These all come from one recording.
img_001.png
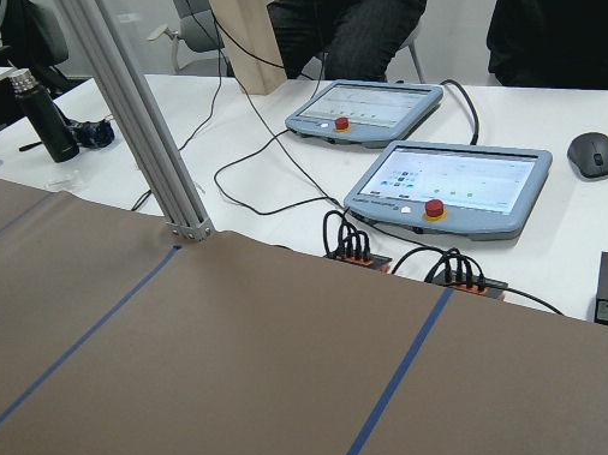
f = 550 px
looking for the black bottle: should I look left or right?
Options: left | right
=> left
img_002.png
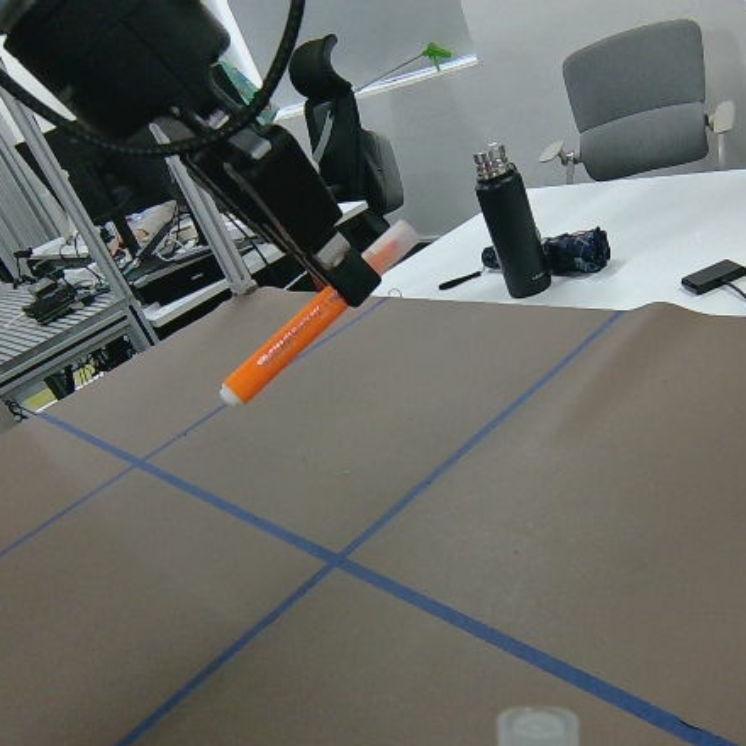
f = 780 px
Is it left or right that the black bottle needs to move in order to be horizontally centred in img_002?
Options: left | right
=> left
